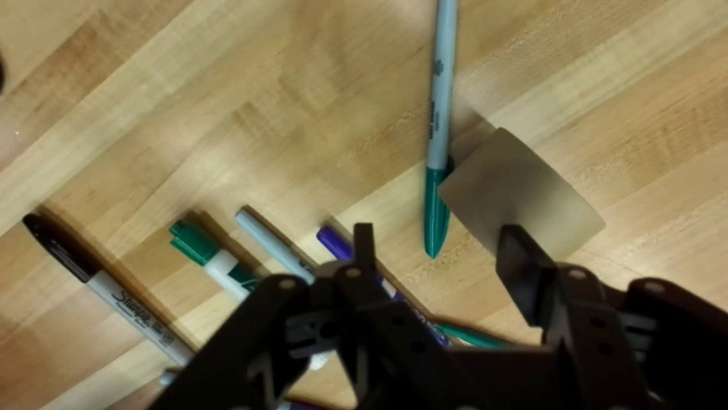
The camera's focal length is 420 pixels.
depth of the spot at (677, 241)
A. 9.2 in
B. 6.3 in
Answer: A
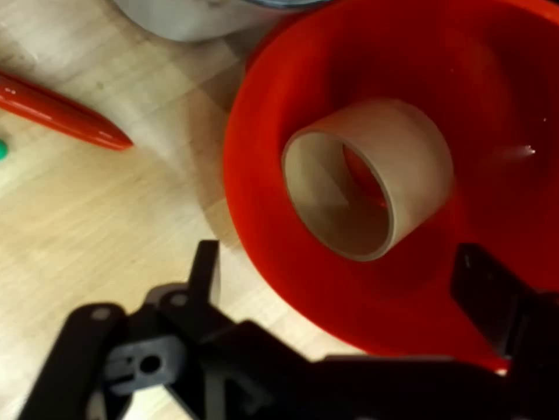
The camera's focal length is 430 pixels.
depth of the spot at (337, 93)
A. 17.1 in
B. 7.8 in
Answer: B
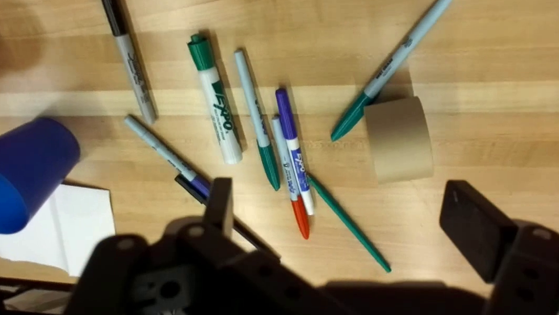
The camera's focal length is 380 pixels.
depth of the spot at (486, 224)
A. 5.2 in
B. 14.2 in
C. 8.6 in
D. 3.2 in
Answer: A
